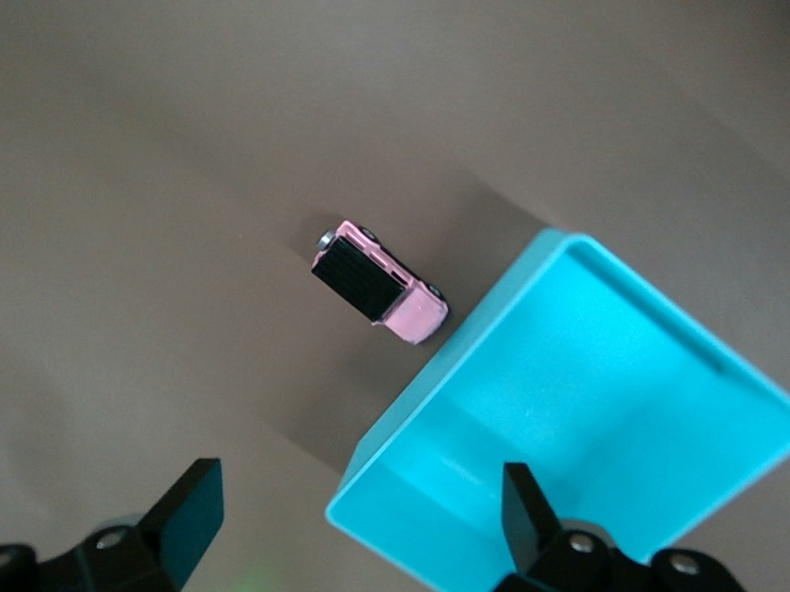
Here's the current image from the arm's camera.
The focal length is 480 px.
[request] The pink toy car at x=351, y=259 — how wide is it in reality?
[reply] about 5.5 cm
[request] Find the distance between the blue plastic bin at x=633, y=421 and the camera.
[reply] about 46.4 cm
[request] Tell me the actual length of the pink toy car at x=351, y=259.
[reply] about 12.7 cm
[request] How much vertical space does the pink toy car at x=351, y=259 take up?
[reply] about 4.3 cm
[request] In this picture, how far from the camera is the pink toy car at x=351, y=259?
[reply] about 39.9 cm
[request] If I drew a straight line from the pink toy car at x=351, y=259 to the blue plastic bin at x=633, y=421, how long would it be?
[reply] about 31.7 cm
